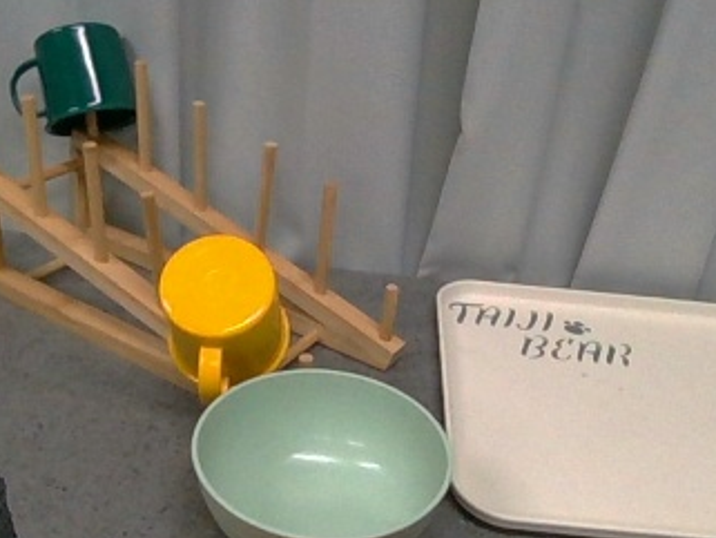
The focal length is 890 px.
Can you tell how much farther the camera is from the spot at column 351, row 210 than from the spot at column 92, row 190?
=> 0.16 m
What's the distance from my viewpoint to the spot at column 436, row 532?
=> 0.50 m
Work out how far the spot at column 382, row 257 is from the camera's viewpoint.
=> 0.76 m
How far does the camera sit from the spot at column 632, row 445?
=> 0.59 m
Which has the lower depth value, the spot at column 275, row 130 or the spot at column 612, row 519?
=> the spot at column 612, row 519
